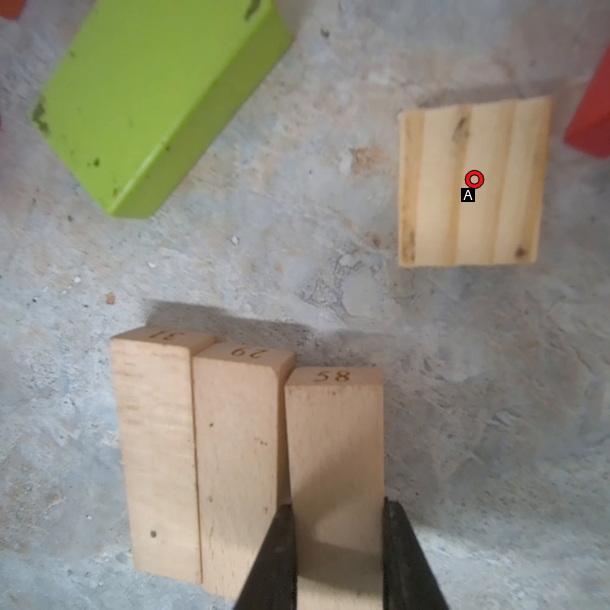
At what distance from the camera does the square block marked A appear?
0.071 meters

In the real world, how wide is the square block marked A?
0.029 meters

